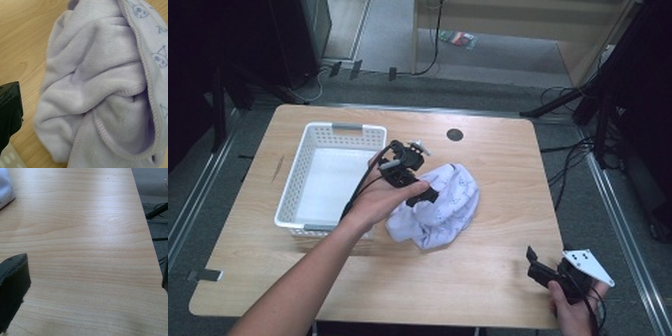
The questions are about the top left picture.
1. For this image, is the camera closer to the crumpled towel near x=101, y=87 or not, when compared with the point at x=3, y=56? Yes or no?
Yes.
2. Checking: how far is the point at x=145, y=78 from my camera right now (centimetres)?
11.6cm.
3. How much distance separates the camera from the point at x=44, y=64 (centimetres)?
20.8cm.
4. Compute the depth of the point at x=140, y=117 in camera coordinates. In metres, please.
0.121m.
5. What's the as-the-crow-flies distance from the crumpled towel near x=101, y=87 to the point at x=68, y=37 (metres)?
0.063m.
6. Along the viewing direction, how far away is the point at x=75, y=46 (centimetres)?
14.8cm.
